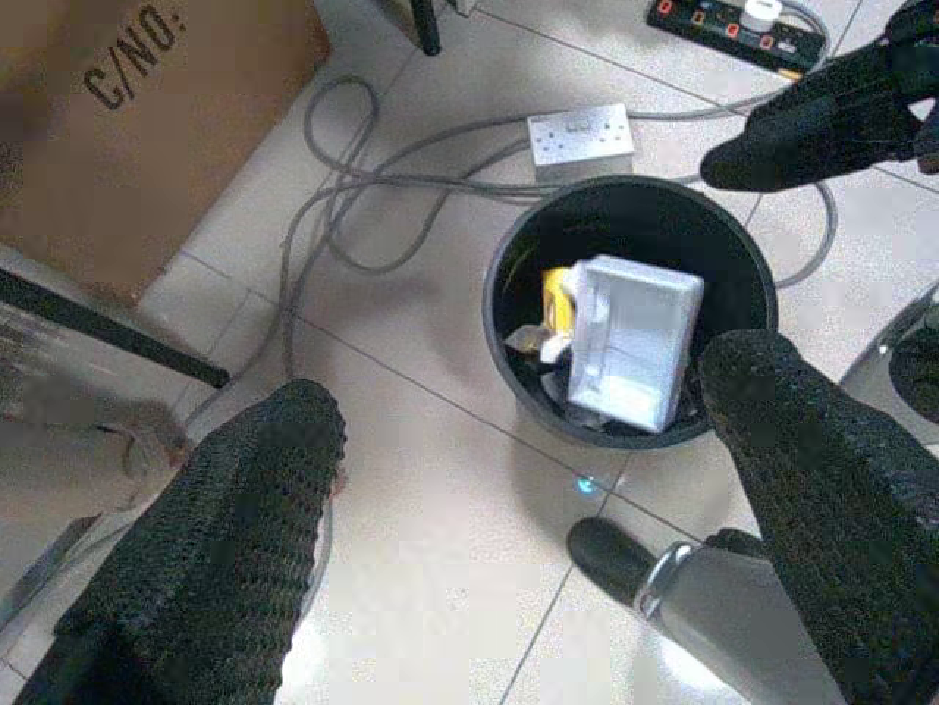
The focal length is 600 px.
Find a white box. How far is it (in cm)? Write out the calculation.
Pixel: (631, 345)
Opposite edges: (576, 331), (689, 357)
Size in the image = sqrt((689 - 576)^2 + (357 - 331)^2) = 116 px
Physical size: about 10.4 cm
Distance from the camera = focal length * physical size / size in the image = 600 * 10.4 / 116 = 53.8 cm
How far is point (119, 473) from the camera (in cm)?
55.2
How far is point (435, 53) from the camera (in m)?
0.861
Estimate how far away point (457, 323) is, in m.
0.761
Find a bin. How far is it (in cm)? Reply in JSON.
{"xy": [517, 257], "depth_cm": 55.7}
